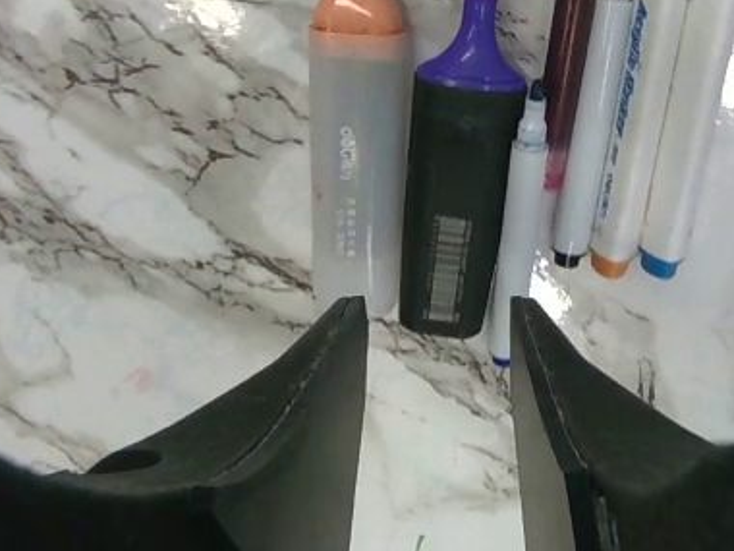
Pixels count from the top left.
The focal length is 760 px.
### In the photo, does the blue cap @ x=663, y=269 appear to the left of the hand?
no

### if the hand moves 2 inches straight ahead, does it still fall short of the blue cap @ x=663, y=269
no

